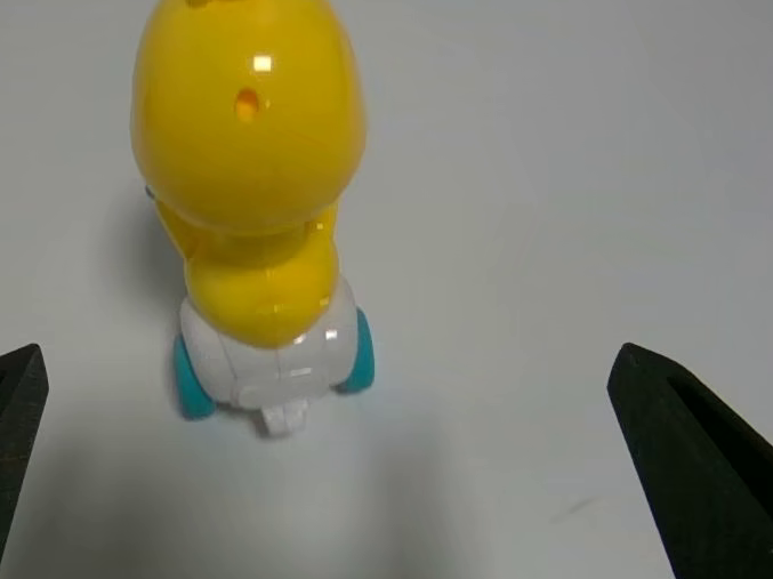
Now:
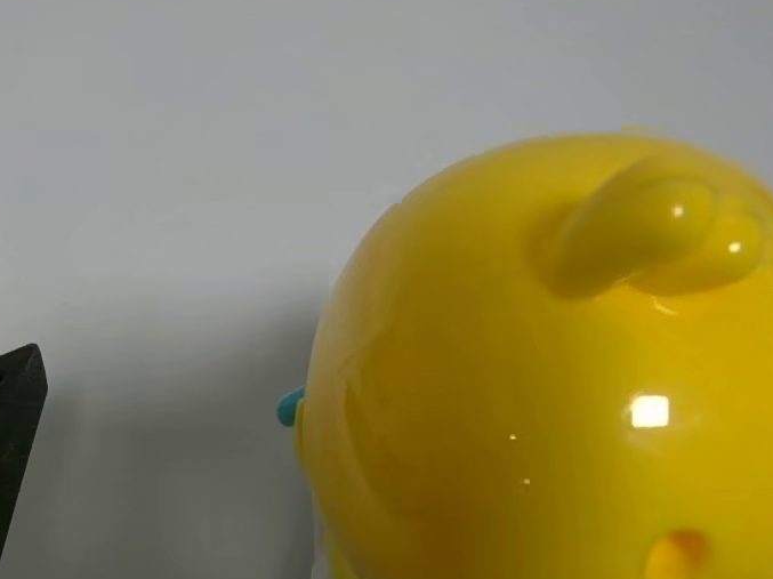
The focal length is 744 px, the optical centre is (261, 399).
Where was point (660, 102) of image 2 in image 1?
[442, 15]
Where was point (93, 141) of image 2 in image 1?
[31, 78]
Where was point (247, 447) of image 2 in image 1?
[152, 261]
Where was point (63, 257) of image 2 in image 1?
[16, 156]
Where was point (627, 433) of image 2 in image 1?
[251, 76]
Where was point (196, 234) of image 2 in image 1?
[111, 132]
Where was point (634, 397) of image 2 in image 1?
[253, 61]
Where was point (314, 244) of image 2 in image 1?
hidden
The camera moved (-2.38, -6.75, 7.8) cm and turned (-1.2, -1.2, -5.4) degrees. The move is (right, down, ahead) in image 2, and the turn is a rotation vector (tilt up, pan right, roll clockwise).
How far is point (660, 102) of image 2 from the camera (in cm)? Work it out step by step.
Match in image 1: (442, 15)
Lens distortion: small
Corrected for the turn = (442, 15) rotated by (1.2, 1.2, 5.4) degrees = (497, 13)
Disparity in x = 497 - 660 = -163 px
Pixels from centre = 497 - 261 = 236 px
Depth = (focal length * move right - pixels from centre * move ahead) / disparity = (744 * (-2.38) - 236 * 7.8) / (-163) = (-1770.72 - 1840.8) / (-163) = -3611.52 / (-163) = 22.2 cm
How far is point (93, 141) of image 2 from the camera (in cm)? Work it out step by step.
Match in image 1: (31, 78)
Lens distortion: small
Corrected for the turn = (31, 78) rotated by (1.2, 1.2, 5.4) degrees = (78, 42)
Disparity in y = 42 - 141 = -99 px
Pixels from centre = 42 - 399 = -357 px
Depth = (focal length * move down - pixels from centre * move ahead) / disparity = (744 * (-6.75) - (-357) * 7.8) / (-99) = (-5022 - (-2784.6)) / (-99) = -2237.4 / (-99) = 22.6 cm
